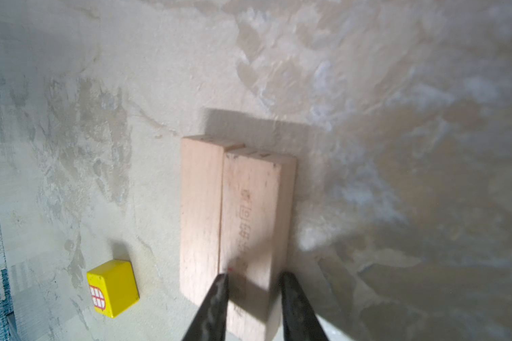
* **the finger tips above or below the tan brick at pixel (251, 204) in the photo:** Below.
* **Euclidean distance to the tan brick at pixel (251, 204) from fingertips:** 4 centimeters.
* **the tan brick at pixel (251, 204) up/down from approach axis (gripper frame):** 4 centimeters up.
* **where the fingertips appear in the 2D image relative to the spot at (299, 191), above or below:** Below.
